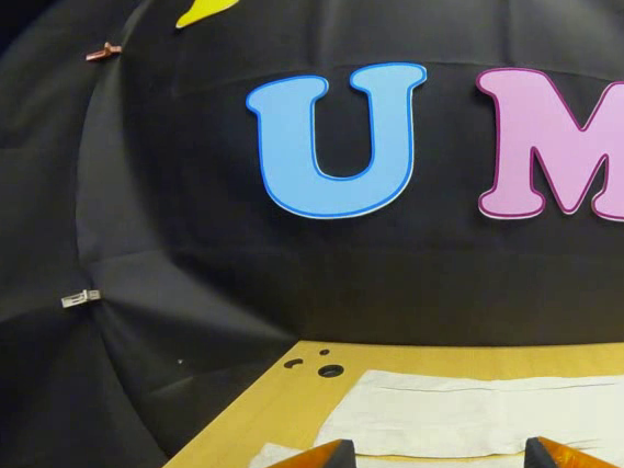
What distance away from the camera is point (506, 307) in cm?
58.6

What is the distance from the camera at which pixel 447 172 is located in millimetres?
550

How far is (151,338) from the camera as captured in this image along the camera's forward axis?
788mm

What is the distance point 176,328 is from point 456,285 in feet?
2.196

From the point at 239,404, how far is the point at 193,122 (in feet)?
2.099

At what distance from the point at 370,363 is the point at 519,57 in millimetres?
729

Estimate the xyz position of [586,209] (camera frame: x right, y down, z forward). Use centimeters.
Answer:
(45.5, -6.7, 46.5)

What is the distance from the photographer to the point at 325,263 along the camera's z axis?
69.7 centimetres

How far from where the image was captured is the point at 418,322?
26.66 inches

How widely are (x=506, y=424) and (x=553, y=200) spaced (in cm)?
43.1

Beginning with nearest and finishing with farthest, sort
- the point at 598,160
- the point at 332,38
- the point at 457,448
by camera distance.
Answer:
the point at 457,448
the point at 598,160
the point at 332,38

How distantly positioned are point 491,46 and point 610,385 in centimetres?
71.7

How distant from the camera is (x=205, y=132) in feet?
2.287

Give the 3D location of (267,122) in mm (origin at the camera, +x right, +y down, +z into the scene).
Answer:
(-98, -237, 637)

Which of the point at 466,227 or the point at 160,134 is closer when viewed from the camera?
the point at 466,227

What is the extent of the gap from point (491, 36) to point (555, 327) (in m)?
0.653

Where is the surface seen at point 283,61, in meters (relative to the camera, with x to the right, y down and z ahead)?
(-0.086, -0.373, 0.608)

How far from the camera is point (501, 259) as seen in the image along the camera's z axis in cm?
55.6

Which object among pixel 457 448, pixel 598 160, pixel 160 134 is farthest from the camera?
pixel 160 134

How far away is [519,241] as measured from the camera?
0.534 meters

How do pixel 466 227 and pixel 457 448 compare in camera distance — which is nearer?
pixel 457 448

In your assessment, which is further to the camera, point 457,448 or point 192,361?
point 192,361

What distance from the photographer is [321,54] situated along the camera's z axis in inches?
22.82
